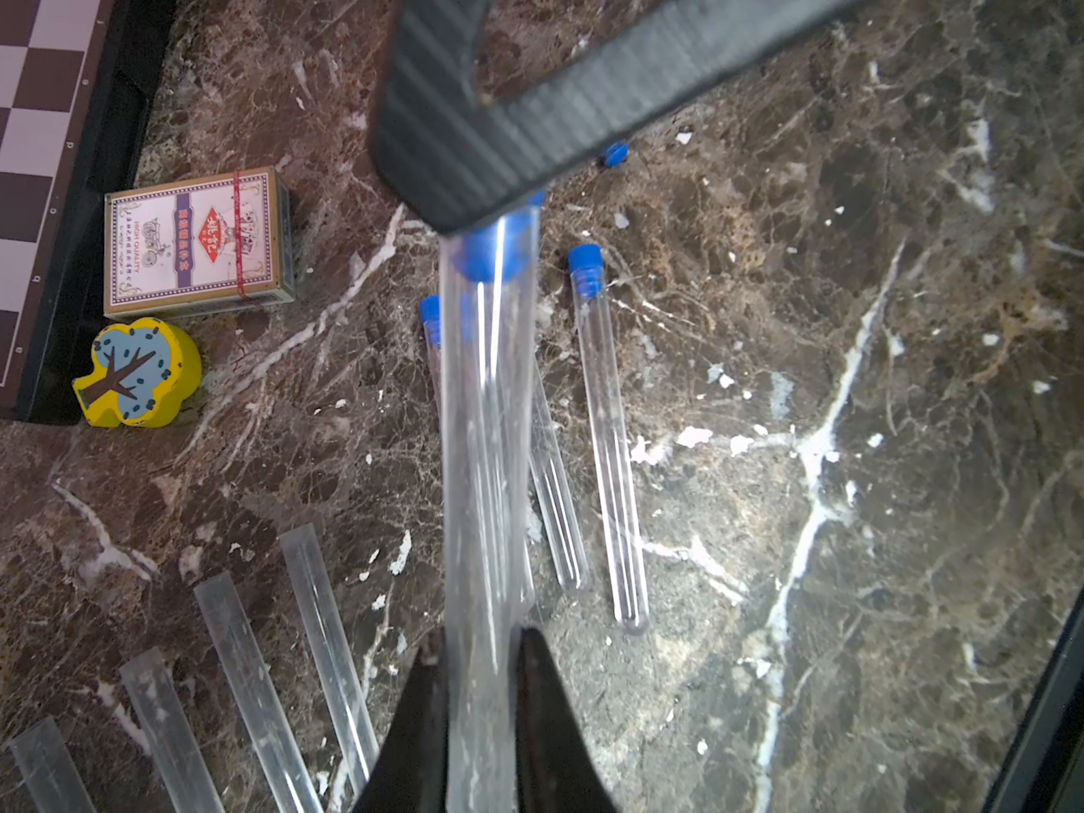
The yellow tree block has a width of 50 mm.
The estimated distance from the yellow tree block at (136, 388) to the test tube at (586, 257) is 219 mm.
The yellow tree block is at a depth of 219 mm.
